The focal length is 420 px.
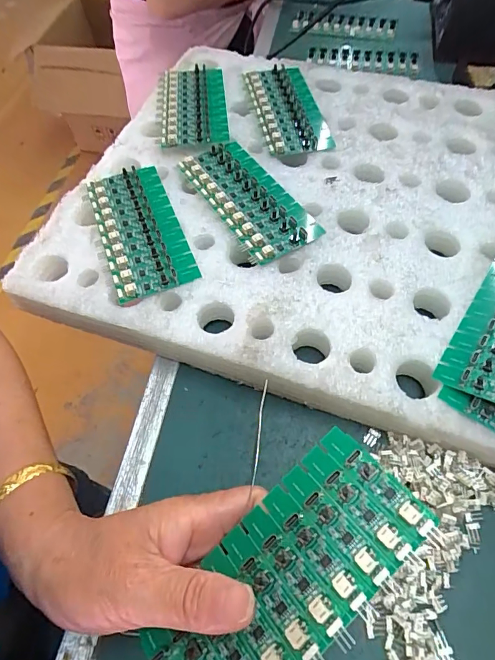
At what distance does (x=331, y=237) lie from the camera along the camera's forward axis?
32.7cm

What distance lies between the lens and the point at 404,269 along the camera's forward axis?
30.9 cm

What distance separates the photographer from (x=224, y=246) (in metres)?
0.326

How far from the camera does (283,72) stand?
446 millimetres

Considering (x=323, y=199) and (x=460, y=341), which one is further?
(x=323, y=199)

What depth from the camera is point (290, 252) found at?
32.2 cm

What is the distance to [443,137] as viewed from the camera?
15.30 inches

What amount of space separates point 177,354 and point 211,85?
31.0 centimetres

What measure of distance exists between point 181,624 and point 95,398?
3.499ft

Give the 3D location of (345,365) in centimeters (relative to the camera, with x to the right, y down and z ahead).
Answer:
(6.4, 2.3, 27.2)

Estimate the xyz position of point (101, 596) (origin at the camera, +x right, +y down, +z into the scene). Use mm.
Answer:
(-63, 115, 179)

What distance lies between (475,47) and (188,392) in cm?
52.0

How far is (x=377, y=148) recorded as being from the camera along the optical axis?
0.385 m

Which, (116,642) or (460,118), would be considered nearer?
(116,642)

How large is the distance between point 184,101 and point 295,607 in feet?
1.414

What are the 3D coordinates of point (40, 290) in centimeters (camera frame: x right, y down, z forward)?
(-15.6, -3.0, 31.5)

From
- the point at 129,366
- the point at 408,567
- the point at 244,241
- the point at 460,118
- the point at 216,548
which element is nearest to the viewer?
the point at 216,548

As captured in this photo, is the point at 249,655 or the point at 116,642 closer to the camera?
the point at 249,655

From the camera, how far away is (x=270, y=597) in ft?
0.616

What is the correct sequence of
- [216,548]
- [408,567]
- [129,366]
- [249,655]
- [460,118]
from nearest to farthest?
1. [249,655]
2. [216,548]
3. [408,567]
4. [460,118]
5. [129,366]

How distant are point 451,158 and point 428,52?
250 mm

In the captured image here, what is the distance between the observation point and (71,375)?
44.91 inches

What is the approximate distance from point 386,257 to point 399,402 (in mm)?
115
